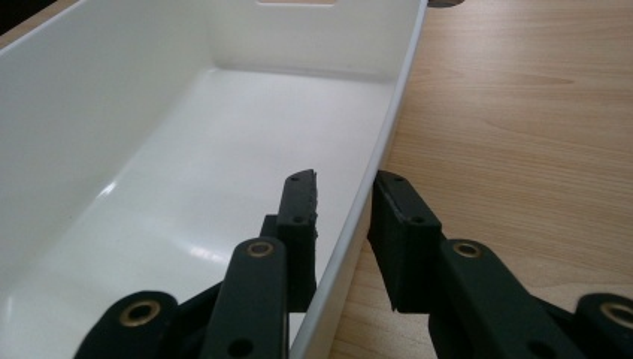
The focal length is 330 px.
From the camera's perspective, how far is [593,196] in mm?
174

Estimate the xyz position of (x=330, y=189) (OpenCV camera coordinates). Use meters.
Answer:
(0.009, 0.006, 0.201)

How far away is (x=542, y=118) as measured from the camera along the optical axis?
0.697 ft

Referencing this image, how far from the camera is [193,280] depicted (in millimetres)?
176

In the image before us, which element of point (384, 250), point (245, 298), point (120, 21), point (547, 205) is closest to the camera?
point (245, 298)

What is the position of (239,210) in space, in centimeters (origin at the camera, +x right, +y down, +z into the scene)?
(-4.7, 1.9, 20.1)

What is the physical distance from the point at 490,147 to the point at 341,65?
130 millimetres

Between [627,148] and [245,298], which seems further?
[627,148]

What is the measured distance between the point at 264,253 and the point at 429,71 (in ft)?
0.78

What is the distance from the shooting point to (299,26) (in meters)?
0.25

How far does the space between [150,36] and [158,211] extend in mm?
131

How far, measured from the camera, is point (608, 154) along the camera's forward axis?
0.19 meters

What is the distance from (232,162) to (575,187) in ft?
0.68

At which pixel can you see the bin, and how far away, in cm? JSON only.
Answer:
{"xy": [187, 150], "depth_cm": 23.9}

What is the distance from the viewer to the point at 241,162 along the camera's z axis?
0.23 m

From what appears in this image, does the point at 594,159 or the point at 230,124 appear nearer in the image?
the point at 594,159

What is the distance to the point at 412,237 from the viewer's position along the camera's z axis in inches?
2.89

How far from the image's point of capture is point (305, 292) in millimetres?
77
